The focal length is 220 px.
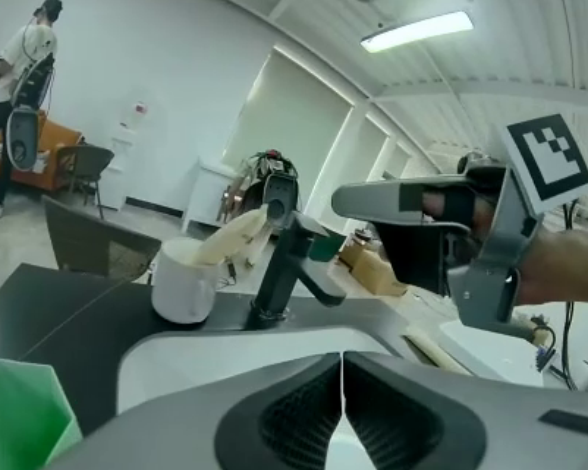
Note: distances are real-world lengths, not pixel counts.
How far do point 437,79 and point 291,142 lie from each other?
2.178m

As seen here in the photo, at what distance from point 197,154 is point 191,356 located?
2.899 m

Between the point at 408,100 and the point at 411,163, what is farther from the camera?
the point at 411,163

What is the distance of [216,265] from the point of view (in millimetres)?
286

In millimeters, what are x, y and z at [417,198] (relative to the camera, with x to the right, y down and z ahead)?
(79, -25, 129)

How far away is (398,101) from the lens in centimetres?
314.2

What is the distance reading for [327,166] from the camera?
3587 mm

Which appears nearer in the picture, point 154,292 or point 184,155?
point 154,292

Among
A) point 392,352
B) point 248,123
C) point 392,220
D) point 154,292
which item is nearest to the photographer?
point 392,220

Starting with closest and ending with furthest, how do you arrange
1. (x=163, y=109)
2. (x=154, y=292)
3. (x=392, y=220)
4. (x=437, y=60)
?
(x=392, y=220)
(x=154, y=292)
(x=437, y=60)
(x=163, y=109)

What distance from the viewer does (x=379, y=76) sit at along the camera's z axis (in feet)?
9.005

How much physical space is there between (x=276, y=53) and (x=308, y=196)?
7.211 feet

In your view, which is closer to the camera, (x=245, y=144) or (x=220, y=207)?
(x=220, y=207)

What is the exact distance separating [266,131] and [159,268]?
3110 millimetres

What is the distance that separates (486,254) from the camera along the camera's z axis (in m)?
0.102

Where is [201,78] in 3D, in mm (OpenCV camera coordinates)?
(-1161, -1861, 2354)

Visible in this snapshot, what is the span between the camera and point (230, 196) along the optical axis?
8.224 feet

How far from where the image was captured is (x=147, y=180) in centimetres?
252.1

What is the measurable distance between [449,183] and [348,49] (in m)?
3.429

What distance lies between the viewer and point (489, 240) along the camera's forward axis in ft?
0.319

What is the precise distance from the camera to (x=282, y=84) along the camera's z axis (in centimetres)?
281.5

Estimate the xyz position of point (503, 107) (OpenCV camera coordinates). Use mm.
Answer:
(2391, -1606, 1723)

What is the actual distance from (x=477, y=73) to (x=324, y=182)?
263.9cm
